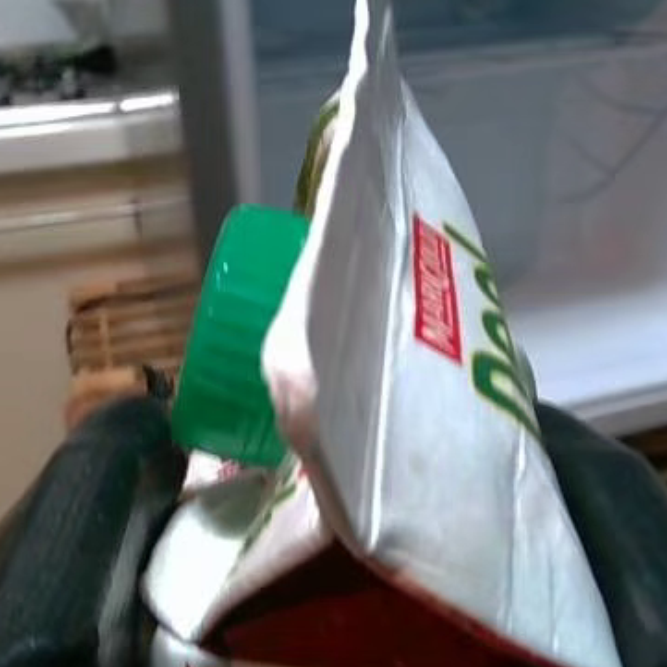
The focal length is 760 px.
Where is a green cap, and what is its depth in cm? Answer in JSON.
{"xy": [220, 416], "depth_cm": 7.9}
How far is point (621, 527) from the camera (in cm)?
6.5
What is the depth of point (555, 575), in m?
0.060
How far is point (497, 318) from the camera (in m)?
0.079
